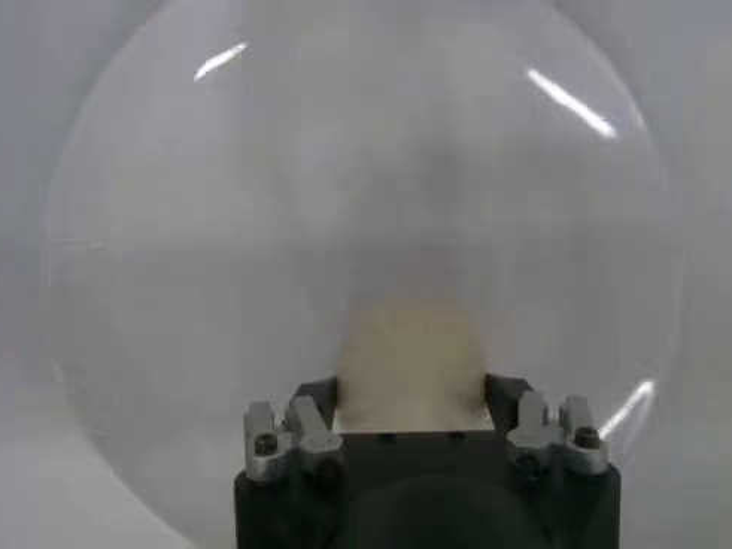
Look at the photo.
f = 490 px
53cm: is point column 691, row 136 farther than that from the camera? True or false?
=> False
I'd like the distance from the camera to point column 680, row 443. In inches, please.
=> 10.5in
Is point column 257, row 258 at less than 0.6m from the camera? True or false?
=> True
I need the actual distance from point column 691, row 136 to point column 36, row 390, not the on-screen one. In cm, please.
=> 38.6cm
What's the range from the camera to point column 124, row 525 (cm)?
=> 25.7cm
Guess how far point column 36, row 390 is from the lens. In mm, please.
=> 259mm
